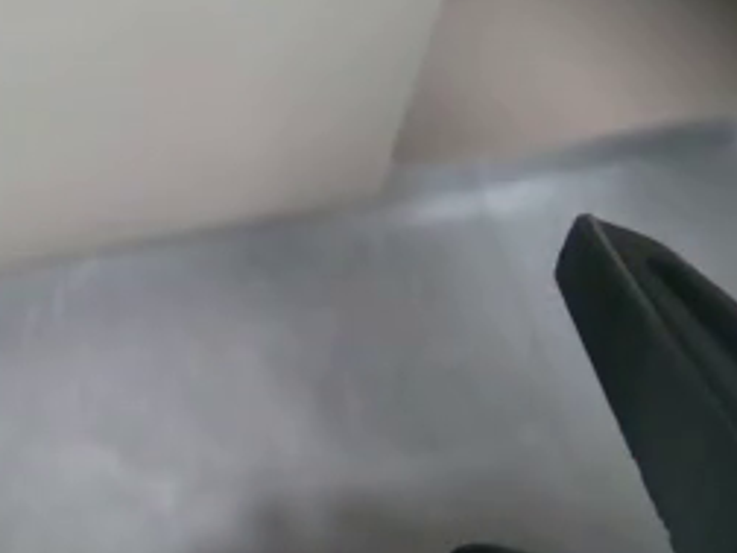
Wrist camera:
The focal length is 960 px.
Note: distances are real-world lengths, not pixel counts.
Find the distance between the spot at pixel (688,86) and the spot at pixel (565,48).

98 mm.

i need the depth for the spot at pixel (565,48)

848 mm.

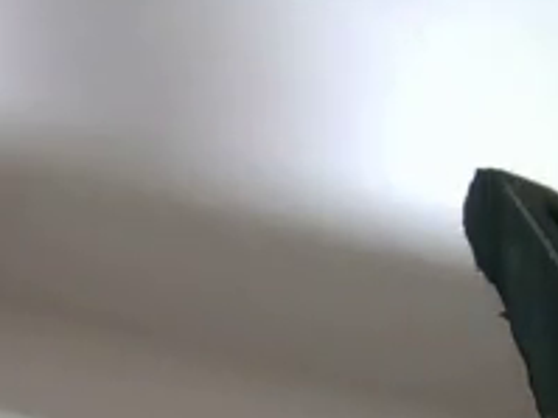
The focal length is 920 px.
Find the distance between the spot at pixel (427,71) and the spot at pixel (416,7).

27 mm.

i need the depth for the spot at pixel (531,119)

413 mm.

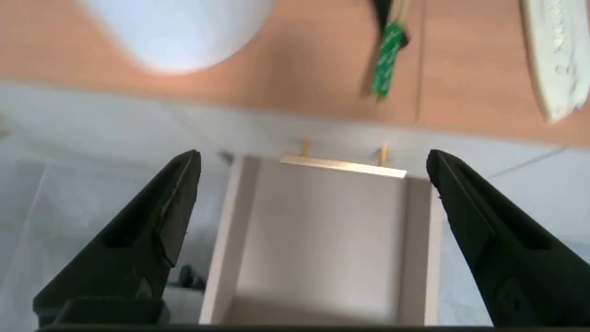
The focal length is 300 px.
Find the distance between the spot at pixel (429,98) and the spot at pixel (380,45).

64 mm.

i need the depth for the spot at pixel (386,232)

625 mm.

